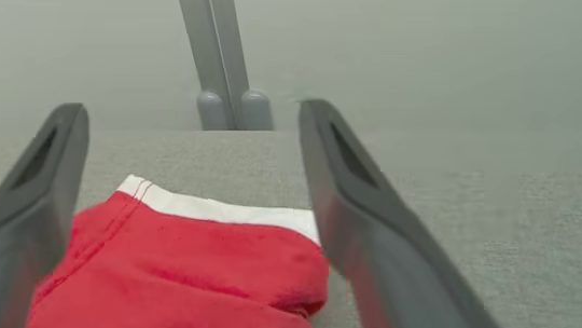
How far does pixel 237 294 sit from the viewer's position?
0.803ft

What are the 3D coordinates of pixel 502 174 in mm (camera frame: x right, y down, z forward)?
(131, 4, 375)

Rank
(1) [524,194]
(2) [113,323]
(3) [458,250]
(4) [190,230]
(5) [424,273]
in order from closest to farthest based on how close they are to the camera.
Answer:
1. (5) [424,273]
2. (2) [113,323]
3. (4) [190,230]
4. (3) [458,250]
5. (1) [524,194]

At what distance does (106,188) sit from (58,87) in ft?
1.591

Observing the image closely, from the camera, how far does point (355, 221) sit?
89 millimetres

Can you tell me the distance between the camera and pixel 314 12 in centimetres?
65.7

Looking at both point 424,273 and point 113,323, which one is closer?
point 424,273

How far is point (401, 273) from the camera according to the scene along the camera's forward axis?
0.080m

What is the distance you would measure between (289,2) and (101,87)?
328 millimetres

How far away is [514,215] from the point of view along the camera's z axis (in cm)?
34.0

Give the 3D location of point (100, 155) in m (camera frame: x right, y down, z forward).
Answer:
(-0.159, -0.004, 0.437)

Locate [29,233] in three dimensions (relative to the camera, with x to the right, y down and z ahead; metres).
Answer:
(-0.039, 0.011, 0.077)

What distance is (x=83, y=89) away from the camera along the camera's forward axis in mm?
789

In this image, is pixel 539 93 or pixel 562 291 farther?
pixel 539 93

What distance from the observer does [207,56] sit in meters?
0.724

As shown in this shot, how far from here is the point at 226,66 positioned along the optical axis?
2.391 feet

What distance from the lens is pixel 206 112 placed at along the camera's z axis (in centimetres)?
77.1

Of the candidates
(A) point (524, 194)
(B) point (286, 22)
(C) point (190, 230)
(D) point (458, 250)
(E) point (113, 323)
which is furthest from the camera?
(B) point (286, 22)

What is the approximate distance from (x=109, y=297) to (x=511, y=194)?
244mm

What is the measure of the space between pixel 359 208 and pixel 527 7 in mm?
610

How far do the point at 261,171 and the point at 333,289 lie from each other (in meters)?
0.123

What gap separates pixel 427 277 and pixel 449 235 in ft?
0.856

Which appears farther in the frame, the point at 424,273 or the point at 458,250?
the point at 458,250
